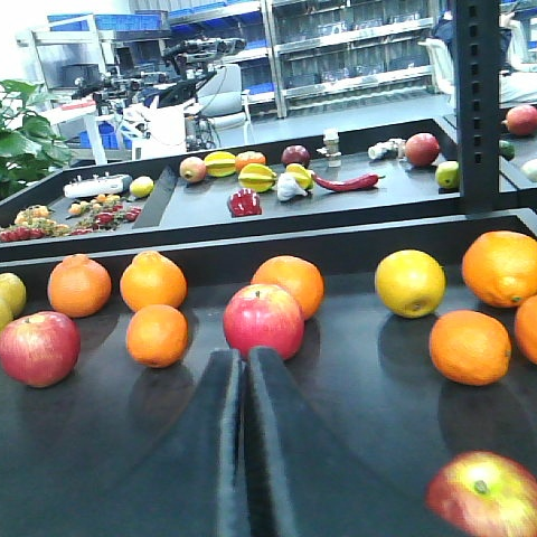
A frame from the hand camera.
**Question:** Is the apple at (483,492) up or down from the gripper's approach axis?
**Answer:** down

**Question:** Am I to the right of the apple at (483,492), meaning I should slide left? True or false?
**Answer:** false

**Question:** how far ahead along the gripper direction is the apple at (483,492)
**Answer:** approx. 16.0 centimetres

